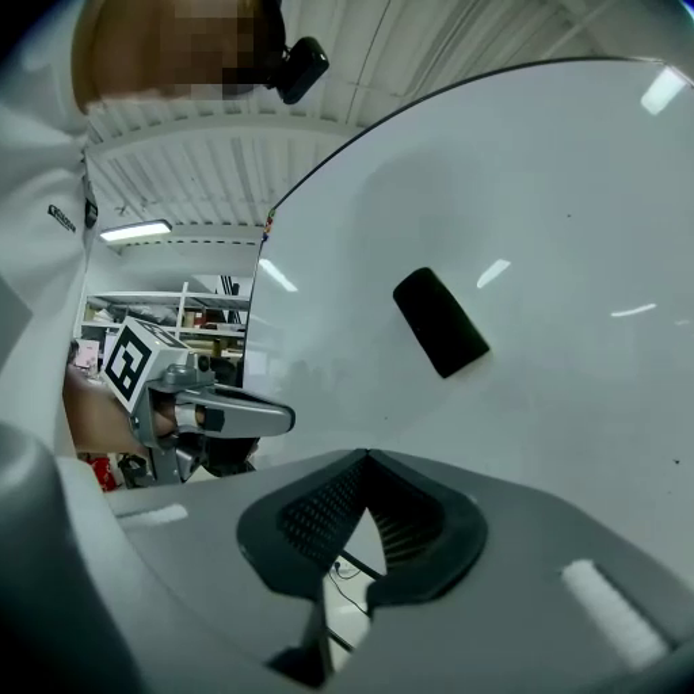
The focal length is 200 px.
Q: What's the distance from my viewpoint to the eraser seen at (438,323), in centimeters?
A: I'd estimate 22.6 cm.
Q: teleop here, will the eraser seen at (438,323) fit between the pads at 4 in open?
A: yes
